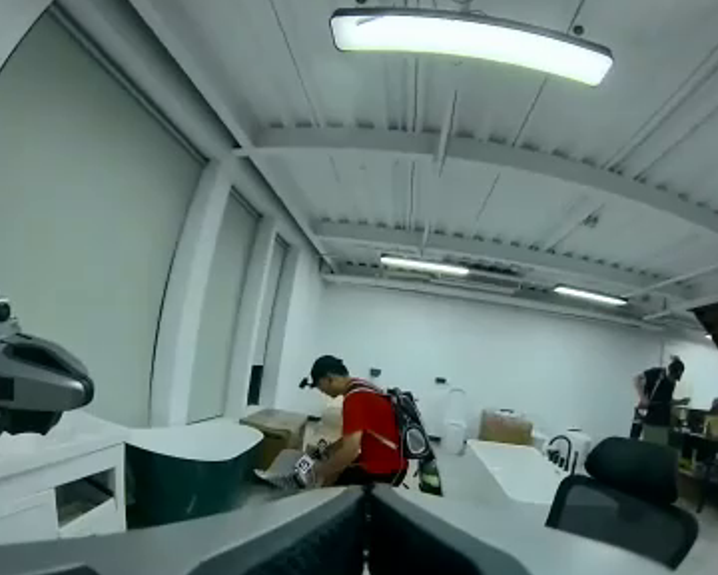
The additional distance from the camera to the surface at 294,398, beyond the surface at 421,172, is 1.6 m.
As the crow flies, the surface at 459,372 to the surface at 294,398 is 2.7 m.
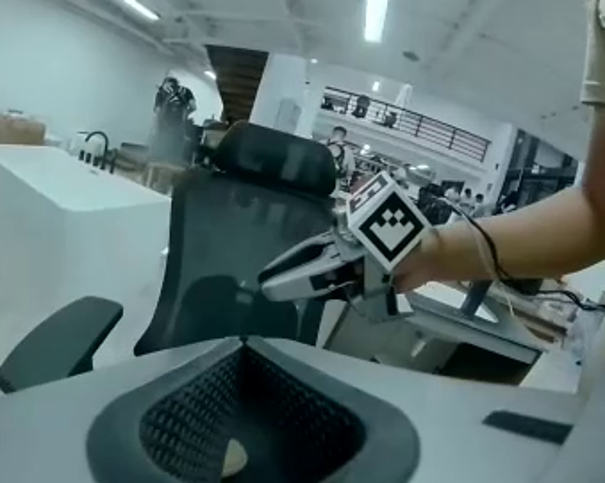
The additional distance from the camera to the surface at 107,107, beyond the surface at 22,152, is 2.5 m.
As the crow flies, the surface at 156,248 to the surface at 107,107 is 4.3 m.
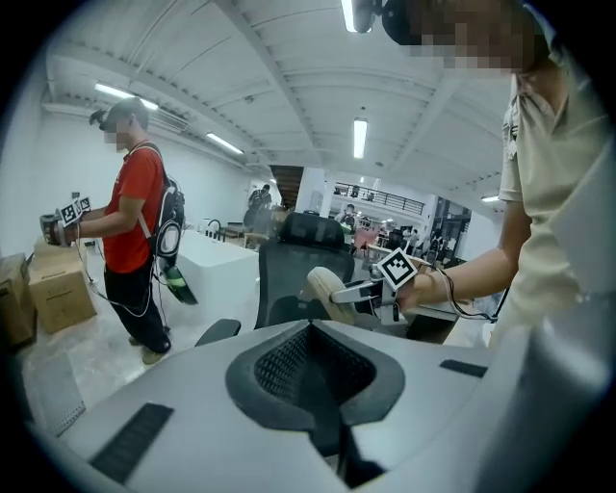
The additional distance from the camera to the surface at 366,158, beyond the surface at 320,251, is 2.4 m.
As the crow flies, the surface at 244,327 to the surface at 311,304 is 1.1 m.
